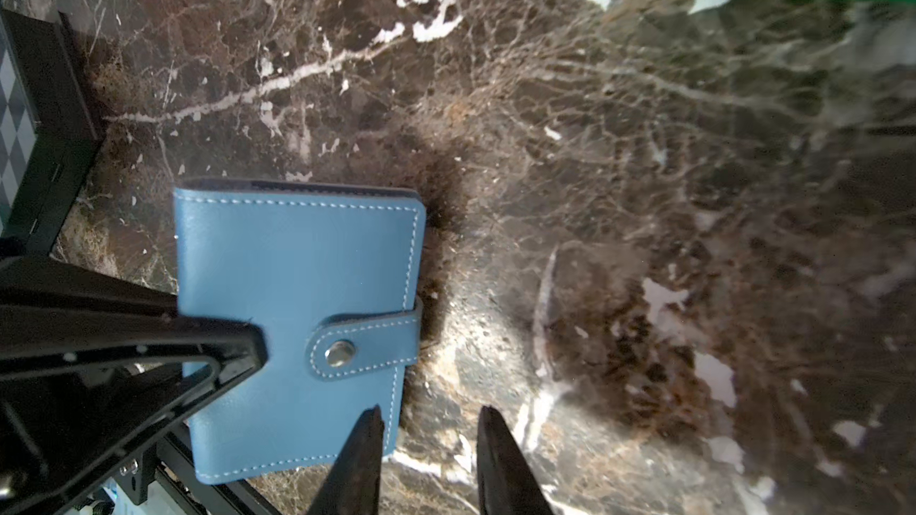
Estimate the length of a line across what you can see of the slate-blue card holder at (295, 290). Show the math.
True span ~ 10.2 cm
Edge pixels: (298, 183), (309, 465)
Span in pixels = sqrt((309 - 298)**2 + (465 - 183)**2) = 282 px
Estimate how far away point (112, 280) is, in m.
0.12
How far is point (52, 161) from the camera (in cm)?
27.3
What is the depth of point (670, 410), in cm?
10.9
